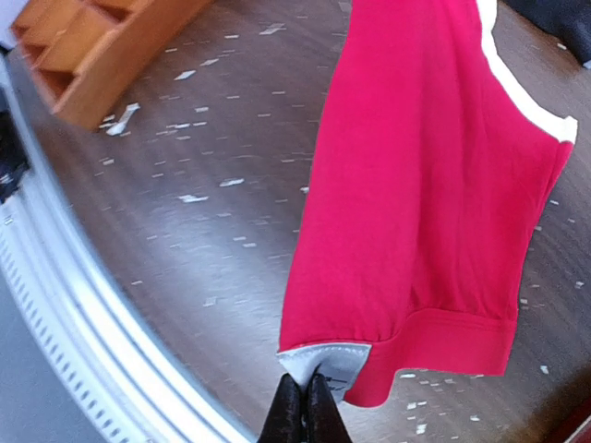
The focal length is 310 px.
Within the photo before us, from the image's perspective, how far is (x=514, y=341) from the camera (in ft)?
0.56

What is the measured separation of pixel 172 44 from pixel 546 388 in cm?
41.9

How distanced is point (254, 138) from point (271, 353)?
0.15 meters

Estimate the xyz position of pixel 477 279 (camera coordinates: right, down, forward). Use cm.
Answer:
(11.4, 3.8, 17.6)

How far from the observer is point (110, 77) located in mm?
211

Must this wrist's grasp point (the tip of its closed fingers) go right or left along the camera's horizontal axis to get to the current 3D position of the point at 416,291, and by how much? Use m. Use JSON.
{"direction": "right", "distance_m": 0.069}

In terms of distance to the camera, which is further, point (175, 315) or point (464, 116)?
point (175, 315)

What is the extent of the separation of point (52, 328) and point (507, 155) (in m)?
0.41

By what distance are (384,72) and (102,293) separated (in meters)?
0.27

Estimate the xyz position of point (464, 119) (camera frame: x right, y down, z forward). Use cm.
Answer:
(11.1, -6.7, 18.5)

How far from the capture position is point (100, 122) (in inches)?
9.29

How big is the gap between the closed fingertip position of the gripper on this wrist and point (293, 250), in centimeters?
11.5

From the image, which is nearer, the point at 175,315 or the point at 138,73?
the point at 175,315

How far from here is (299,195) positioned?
20.4cm

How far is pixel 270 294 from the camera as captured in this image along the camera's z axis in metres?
0.20

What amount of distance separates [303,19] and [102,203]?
0.734 ft

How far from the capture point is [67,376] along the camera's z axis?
0.720ft

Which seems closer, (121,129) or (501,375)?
(501,375)

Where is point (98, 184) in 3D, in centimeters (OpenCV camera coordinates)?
(-17.3, -3.0, 23.2)

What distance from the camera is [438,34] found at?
18.3 cm

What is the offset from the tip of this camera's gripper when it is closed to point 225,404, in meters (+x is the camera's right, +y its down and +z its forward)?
(-0.056, 0.081, 0.107)

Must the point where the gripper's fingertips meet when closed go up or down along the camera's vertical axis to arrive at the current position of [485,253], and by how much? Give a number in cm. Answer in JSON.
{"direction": "up", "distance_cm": 3.3}

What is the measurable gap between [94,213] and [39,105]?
18.1 centimetres

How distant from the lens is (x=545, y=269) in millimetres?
173

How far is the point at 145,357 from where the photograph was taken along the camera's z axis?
21.1 cm
